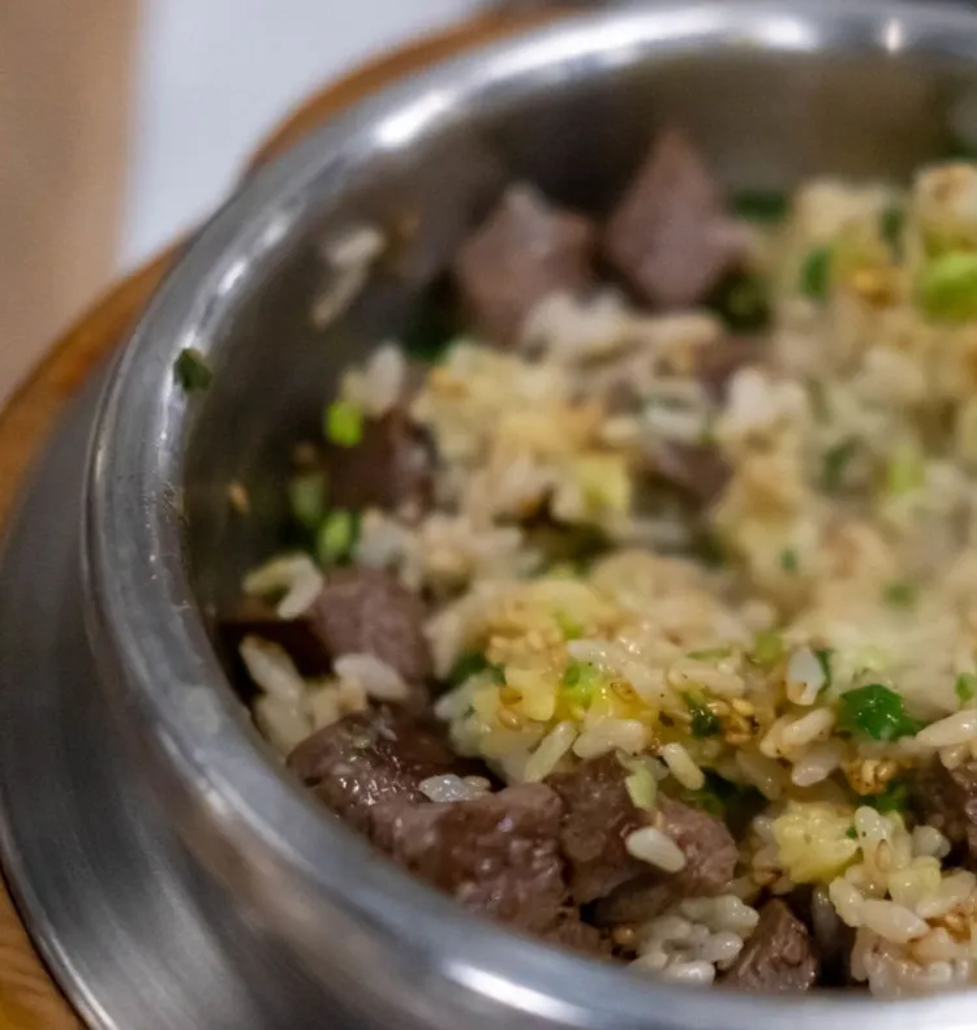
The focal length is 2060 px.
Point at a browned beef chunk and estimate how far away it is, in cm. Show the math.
Position in the image: (486, 852)
Edge pixels: (378, 821), (562, 875)
Span in the image = sqrt((562 - 378)**2 + (875 - 821)**2) = 192 px
True span ~ 2.1 cm
Distance from the camera = focal length * true span / span in the image = 2060 * 2.1 / 192 = 22.5 cm
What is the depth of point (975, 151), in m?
0.32
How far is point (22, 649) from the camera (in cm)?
25.6
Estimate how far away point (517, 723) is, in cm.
24.7
